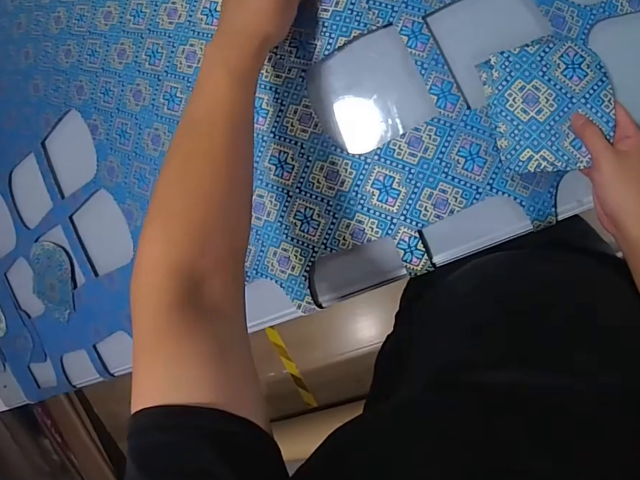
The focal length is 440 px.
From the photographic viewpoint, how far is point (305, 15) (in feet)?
1.54

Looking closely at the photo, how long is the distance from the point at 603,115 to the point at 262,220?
414mm

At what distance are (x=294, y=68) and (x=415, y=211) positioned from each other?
21.6 centimetres

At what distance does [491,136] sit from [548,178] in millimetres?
77

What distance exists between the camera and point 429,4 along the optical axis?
423mm

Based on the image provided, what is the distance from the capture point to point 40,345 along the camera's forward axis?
80.2 cm

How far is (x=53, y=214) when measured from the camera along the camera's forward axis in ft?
2.23

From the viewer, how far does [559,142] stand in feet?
1.31

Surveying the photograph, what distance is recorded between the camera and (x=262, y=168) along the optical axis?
20.95 inches

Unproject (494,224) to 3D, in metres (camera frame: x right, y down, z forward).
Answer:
(0.195, -0.019, 0.469)

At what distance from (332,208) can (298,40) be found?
20.5 centimetres

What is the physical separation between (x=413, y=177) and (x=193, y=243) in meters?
0.27

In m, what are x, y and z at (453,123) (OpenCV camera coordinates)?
(0.144, -0.127, 0.451)

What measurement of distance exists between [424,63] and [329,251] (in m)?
0.25

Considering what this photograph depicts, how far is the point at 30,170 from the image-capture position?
26.60 inches

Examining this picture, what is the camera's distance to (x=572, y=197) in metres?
0.44

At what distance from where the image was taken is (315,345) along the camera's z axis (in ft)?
5.45

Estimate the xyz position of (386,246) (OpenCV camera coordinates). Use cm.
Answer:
(7.7, 0.8, 51.2)
